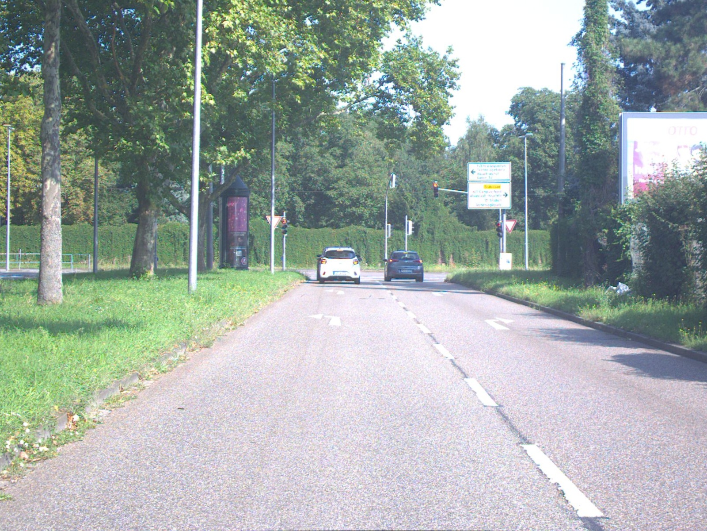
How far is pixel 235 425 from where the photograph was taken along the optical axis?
41.3ft

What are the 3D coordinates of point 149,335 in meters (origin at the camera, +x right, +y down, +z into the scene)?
(-2.43, 0.83, 18.08)

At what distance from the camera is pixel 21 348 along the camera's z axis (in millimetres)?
15434

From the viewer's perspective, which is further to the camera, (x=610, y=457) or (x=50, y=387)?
(x=50, y=387)

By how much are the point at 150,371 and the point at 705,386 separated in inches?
243

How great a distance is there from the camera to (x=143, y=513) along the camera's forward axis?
28.4 ft

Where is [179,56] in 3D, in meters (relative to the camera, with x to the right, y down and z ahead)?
(-5.19, -6.17, 45.10)

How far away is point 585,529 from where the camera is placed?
27.4 ft

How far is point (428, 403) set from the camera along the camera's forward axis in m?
14.5

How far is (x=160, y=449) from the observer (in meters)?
11.2

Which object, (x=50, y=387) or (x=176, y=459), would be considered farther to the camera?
(x=50, y=387)

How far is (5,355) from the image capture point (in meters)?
14.9

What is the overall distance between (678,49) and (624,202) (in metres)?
5.40

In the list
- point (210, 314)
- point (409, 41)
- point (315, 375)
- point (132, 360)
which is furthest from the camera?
point (409, 41)

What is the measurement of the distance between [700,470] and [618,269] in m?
35.8

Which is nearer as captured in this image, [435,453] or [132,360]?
[435,453]

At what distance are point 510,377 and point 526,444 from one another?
5.74 m

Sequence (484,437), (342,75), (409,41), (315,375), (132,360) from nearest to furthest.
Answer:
(484,437) → (132,360) → (315,375) → (342,75) → (409,41)

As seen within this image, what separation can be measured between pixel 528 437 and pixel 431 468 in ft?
6.77

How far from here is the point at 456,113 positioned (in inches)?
2678

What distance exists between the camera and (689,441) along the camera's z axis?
39.1 ft

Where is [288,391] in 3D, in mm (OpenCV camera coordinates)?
(-653, 1263, 15292)

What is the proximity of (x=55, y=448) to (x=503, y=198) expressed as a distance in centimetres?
6725
